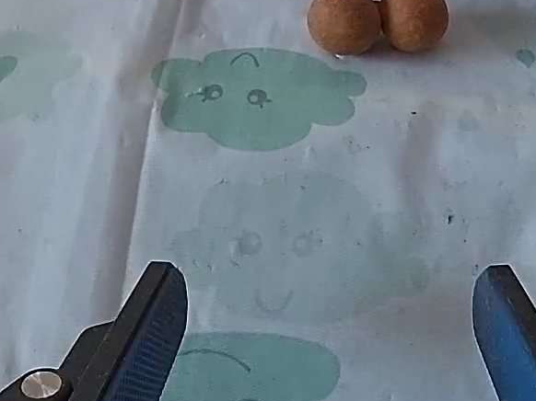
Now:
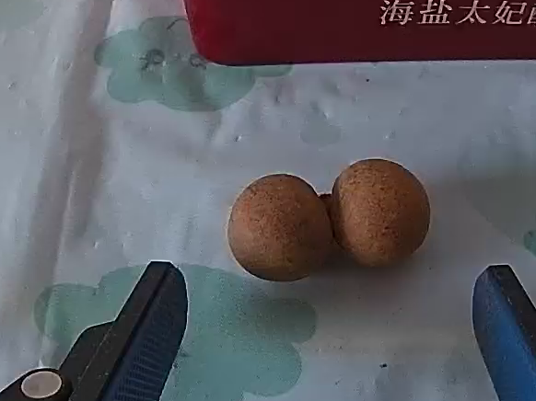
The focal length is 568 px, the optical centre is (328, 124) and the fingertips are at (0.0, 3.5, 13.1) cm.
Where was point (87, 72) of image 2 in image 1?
out of view
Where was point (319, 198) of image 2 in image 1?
[373, 1]
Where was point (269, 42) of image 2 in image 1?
out of view
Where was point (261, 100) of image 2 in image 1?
out of view
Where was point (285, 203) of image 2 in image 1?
out of view
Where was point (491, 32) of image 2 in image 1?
out of view
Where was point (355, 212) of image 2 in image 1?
[397, 2]
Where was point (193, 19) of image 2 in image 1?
out of view
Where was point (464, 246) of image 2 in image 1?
[472, 51]
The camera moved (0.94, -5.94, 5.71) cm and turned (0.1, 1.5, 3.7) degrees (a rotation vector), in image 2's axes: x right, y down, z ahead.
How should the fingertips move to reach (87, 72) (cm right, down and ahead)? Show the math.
In image 1: out of view, so can't triangulate
Depth by eye: about 17.3 cm
Right of the camera: about -7.9 cm
Down from the camera: about -1.7 cm
From the fingertips = (right, down, depth) - fingertips = (-7.9, -1.7, 17.3) - (0.0, 3.5, 13.1) = (-7.9, -5.2, 4.2) cm
Between the fingers? no
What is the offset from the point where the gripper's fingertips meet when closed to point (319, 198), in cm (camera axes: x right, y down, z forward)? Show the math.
In image 1: (373, 1)
Lens distortion: small
Corrected for the turn = (373, 1) rotated by (-0.1, -1.5, -3.7) degrees = (350, 0)
Parallax in y = 0 - 198 = -198 px
Pixels from centre = 0 - 124 = -124 px
Depth = (focal length * move down - pixels from centre * move ahead) / parallax = (568 * (-5.94) - (-124) * 5.71) / (-198) = (-3373.92 - (-708.04)) / (-198) = -2665.88 / (-198) = 13.5 cm
Right of the camera = (x - centre x) * depth / focal length = (319 - 328) * 13.5 / 568 = -0.2 cm
Down from the camera = (y - centre y) * depth / focal length = (198 - 124) * 13.5 / 568 = 1.8 cm
From the fingertips = (right, down, depth) - fingertips = (-0.2, 1.8, 13.5) - (0.0, 3.5, 13.1) = (-0.2, -1.7, 0.4) cm
Between the fingers? maybe
